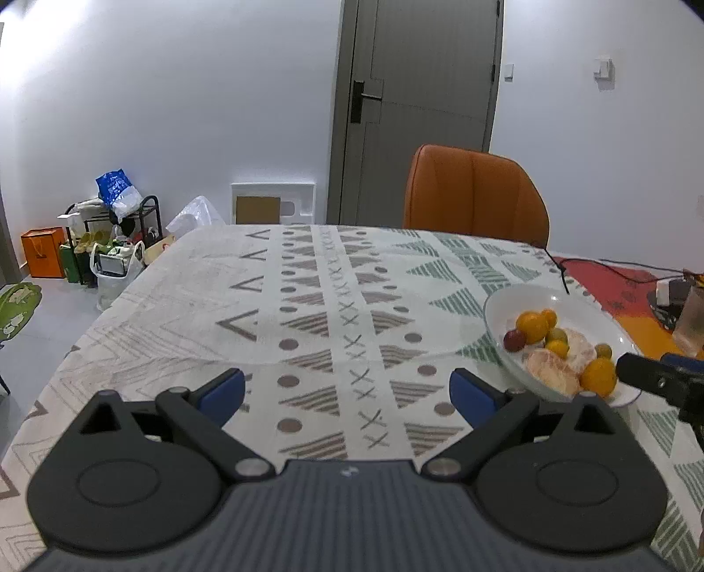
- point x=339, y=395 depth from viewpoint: 10.3 in
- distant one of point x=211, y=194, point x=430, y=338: point x=211, y=194
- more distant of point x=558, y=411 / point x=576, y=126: point x=576, y=126
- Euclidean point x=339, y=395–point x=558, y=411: 8.0 in
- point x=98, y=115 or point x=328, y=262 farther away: point x=98, y=115
